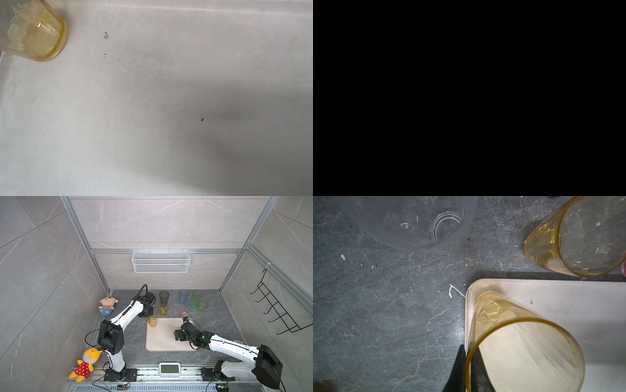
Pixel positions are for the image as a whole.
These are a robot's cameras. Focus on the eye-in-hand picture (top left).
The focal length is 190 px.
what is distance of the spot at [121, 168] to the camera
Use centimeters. Approximately 19.4 centimeters.
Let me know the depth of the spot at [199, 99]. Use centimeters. 18.5 centimeters, roughly.
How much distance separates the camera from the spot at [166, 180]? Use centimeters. 17.9 centimeters, roughly.
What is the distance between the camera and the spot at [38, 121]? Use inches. Roughly 9.2 inches from the viewpoint.
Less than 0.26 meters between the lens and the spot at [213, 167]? yes
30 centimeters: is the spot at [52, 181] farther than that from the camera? no
